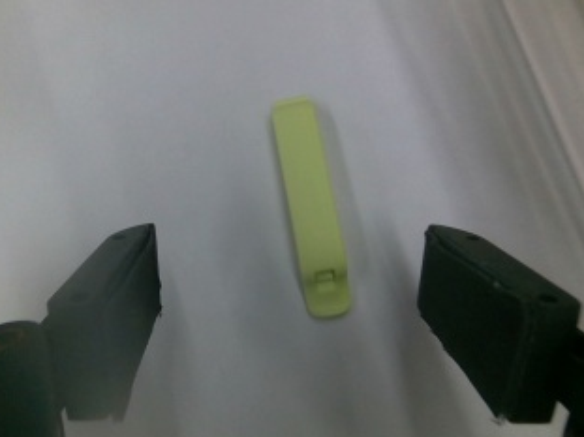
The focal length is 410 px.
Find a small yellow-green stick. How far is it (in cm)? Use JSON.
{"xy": [299, 139], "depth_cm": 12.3}
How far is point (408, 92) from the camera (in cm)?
13.1
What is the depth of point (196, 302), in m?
0.131
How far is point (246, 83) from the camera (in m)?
0.139
